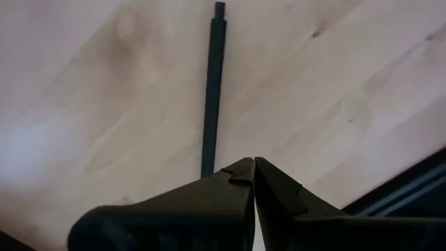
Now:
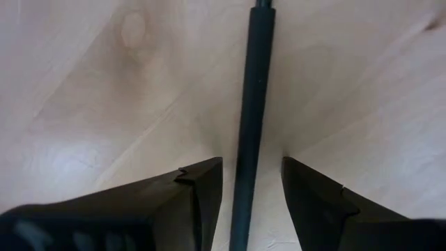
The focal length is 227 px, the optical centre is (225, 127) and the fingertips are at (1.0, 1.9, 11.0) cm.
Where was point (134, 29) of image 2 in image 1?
[127, 26]
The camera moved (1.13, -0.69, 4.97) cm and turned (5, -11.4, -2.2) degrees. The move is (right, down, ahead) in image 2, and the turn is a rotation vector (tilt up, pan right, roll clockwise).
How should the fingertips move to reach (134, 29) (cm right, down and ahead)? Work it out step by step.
In image 1: (127, 26)
Lens distortion: small
Corrected for the turn = (127, 26) rotated by (-5, 11.4, 2.2) degrees = (182, 52)
Shift in x = 182 - 134 = 48 px
Pixels from centre = 182 - 225 = -43 px
Depth = (focal length · move right - pixels from centre · move ahead) / shift = (227 · 1.13 - (-43) · 4.97) / 48 = (256.51 - (-213.71)) / 48 = 470.22 / 48 = 9.8 cm
Right of the camera = (x - centre x) · depth / focal length = (134 - 225) · 9.8 / 227 = -3.9 cm
Down from the camera = (y - centre y) · depth / focal length = (29 - 127) · 9.8 / 227 = -4.2 cm
From the fingertips = (right, down, depth) - fingertips = (-3.9, -4.2, 9.8) - (1.0, 1.9, 11.0) = (-4.9, -6.1, -1.2) cm
Would closing now pinch that exact spot? no
